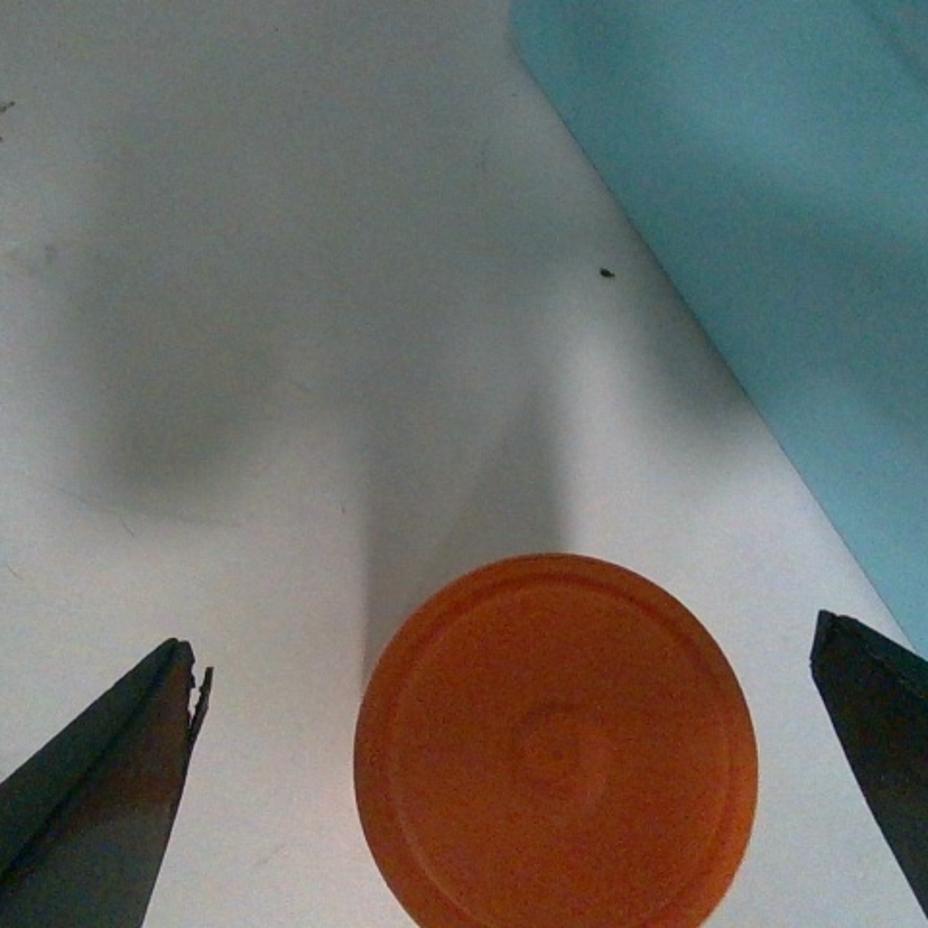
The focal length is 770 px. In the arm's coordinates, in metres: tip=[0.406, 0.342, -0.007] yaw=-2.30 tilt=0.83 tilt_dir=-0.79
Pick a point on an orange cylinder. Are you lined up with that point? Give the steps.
Orange cylinder: pixel (555, 739)
Spot straight below the gripper: (471, 645)
Error right in the picture ≈ 0.007 m
Error up in the picture ≈ -0.011 m
Picture right, in the arm's axes = (cos(yaw), sin(yaw)) = (cos(-2.30), sin(-2.30)) = (-0.666, -0.746)
Picture up, in the arm's axes = (-sin(yaw), cos(yaw)) = (0.746, -0.666)
Move = error right × picture right + error up × picture up = 0.007 × (-0.666, -0.746) + (-0.011) × (0.746, -0.666) = (-0.013, 0.002) m
Target = tip + move = (0.406, 0.342) + (-0.013, 0.002) = (0.393, 0.344) m
Distance to move = √((-0.013)² + 0.002²) = 0.013 m
Lined up (within 0.02 m)? 0.013 < 0.02, so yes
